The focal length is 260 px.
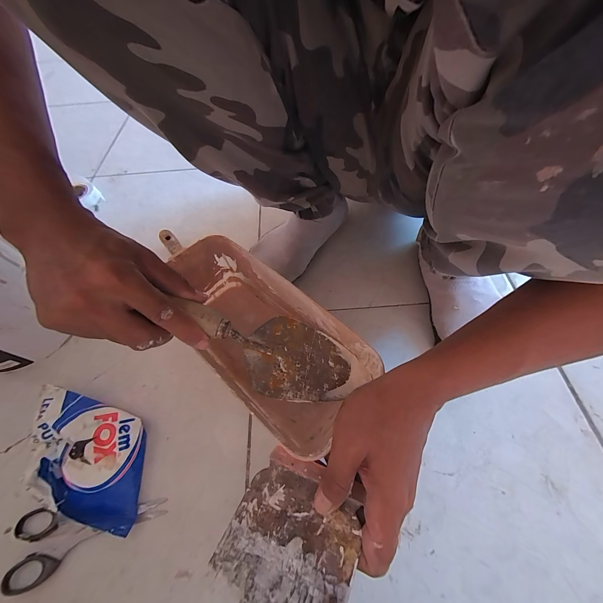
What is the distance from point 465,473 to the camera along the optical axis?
29.1cm

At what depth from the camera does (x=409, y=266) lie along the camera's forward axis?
1.446 ft

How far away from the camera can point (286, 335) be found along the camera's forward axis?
11.36 inches

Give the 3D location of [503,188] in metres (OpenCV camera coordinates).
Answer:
(0.081, -0.045, 0.106)

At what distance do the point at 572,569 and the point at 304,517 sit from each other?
0.268 metres

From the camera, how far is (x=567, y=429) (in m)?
0.307

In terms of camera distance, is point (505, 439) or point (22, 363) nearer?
point (505, 439)

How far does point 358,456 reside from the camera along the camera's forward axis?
0.627 ft

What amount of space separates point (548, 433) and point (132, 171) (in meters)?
0.905

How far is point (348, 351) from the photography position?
0.953 ft

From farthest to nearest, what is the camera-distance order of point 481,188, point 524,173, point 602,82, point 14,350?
point 14,350 → point 481,188 → point 524,173 → point 602,82

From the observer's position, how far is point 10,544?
0.910 feet

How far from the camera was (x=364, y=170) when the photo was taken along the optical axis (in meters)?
0.324

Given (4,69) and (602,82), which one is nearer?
(602,82)

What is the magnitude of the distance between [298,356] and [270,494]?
4.86 inches

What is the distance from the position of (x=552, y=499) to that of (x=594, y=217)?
345 mm

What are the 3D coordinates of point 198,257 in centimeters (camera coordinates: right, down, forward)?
(-14.0, -6.1, 36.0)

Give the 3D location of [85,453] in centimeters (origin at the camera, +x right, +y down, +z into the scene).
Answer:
(-23.7, 16.7, 28.9)

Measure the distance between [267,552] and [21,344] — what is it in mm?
411

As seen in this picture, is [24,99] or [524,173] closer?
[524,173]

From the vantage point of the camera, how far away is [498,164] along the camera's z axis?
10.0cm

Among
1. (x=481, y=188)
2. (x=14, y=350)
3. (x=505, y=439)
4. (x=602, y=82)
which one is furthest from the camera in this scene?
(x=14, y=350)

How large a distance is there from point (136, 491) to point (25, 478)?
0.371ft
